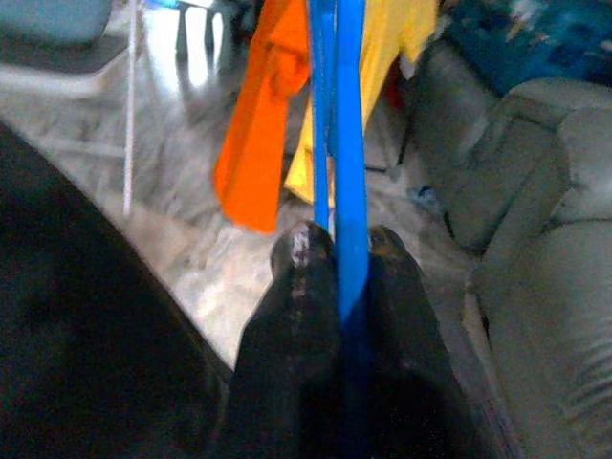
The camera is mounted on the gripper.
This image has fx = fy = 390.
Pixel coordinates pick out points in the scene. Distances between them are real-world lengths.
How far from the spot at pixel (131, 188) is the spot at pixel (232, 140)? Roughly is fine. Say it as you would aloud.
Forty-four centimetres
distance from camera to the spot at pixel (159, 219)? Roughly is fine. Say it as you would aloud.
One hundred nine centimetres
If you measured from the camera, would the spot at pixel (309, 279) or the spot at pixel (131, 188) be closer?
The spot at pixel (309, 279)
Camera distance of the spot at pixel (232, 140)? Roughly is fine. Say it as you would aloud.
Ninety-two centimetres
